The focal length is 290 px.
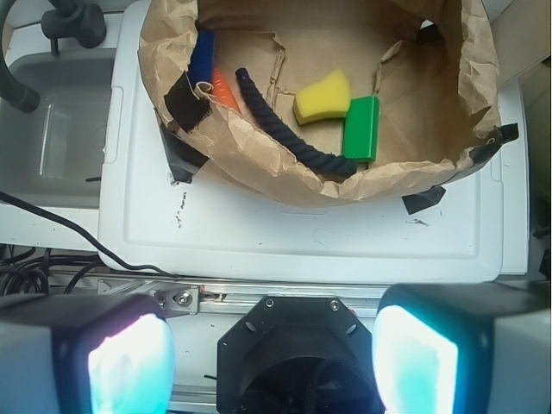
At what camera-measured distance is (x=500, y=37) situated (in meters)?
0.259

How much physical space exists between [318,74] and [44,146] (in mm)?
353

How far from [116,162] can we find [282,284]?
204 millimetres

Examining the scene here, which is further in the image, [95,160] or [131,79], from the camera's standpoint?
[95,160]

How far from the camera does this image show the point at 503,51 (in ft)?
0.855

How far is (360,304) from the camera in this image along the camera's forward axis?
273 millimetres

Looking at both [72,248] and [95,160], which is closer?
[72,248]

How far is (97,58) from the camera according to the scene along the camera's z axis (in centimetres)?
30.7

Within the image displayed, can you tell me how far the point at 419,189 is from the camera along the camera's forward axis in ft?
0.577

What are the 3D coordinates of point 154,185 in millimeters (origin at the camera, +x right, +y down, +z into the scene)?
(-107, -26, 282)

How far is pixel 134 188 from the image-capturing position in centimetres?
28.1

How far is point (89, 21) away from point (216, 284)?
306 millimetres

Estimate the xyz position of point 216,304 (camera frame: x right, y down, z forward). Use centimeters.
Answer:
(-4.4, 9.0, 27.2)

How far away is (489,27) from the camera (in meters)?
0.180

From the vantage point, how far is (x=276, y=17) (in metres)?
0.282

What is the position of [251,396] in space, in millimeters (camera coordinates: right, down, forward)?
(-8, 127, 189)

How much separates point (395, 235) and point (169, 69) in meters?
0.244

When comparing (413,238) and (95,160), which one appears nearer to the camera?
(413,238)

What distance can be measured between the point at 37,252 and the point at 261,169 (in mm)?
288

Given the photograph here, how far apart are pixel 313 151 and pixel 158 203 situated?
15.8 centimetres

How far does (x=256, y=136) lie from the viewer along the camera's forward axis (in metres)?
0.162
